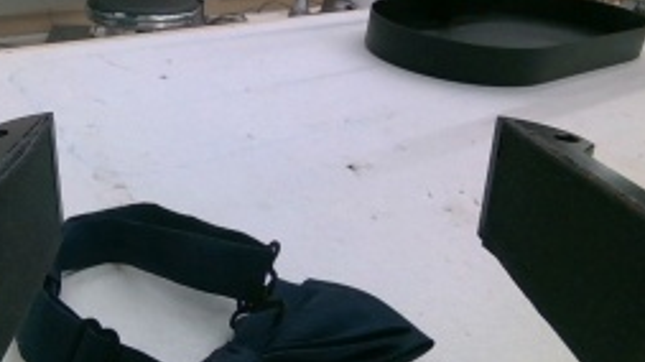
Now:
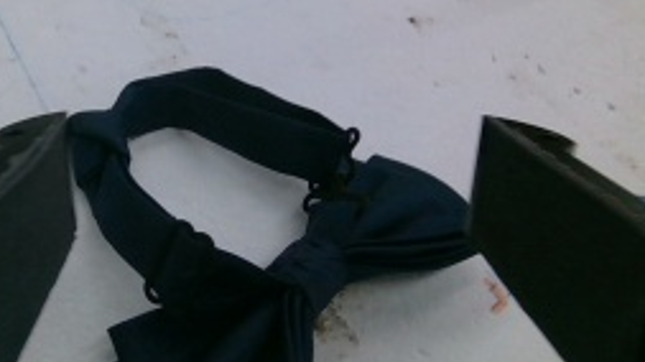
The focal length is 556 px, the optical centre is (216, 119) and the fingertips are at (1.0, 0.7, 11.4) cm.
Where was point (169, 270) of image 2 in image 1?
out of view
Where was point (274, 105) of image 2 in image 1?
[203, 229]
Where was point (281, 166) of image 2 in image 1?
[210, 287]
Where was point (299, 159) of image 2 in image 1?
[226, 276]
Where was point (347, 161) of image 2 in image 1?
[271, 274]
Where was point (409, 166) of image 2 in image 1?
[341, 285]
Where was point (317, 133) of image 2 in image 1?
[242, 249]
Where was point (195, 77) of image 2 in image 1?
[132, 211]
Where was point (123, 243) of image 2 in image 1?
[39, 361]
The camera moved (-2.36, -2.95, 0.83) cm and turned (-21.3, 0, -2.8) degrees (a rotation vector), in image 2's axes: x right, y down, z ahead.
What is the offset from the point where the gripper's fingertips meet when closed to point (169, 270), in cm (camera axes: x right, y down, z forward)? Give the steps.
Same point in image 1: out of view, so can't triangulate
Depth ≈ 13.4 cm
Right of the camera = (x − centre x) × depth ÷ focal length = (169 − 216) × 13.4 ÷ 556 = -1.1 cm
Down from the camera = (y − centre y) × depth ÷ focal length = (270 − 119) × 13.4 ÷ 556 = 3.6 cm
Offset = (right, down, depth) − fingertips = (-1.1, 3.6, 13.4) − (1.0, 0.7, 11.4) = (-2.1, 2.9, 2.0) cm
Between the fingers? no
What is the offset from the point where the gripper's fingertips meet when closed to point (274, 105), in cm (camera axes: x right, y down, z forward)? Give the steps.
Same point in image 1: (203, 229)
Lens distortion: small
Without the rotation = (203, 229) rotated by (21.3, 0, 2.8) degrees = (203, 19)
Disparity in y = 19 − 105 = -86 px
Pixels from centre = 19 − 119 = -100 px
Depth = (focal length × move down − pixels from centre × move ahead) ÷ disparity = (556 × (-2.95) − (-100) × 0.83) ÷ (-86) = (-1640.2 − (-83)) ÷ (-86) = -1557.2 ÷ (-86) = 18.1 cm
Right of the camera = (x − centre x) × depth ÷ focal length = (274 − 216) × 18.1 ÷ 556 = 1.9 cm
Down from the camera = (y − centre y) × depth ÷ focal length = (105 − 119) × 18.1 ÷ 556 = -0.5 cm
Offset = (right, down, depth) − fingertips = (1.9, -0.5, 18.1) − (1.0, 0.7, 11.4) = (0.9, -1.2, 6.7) cm
Between the fingers? no
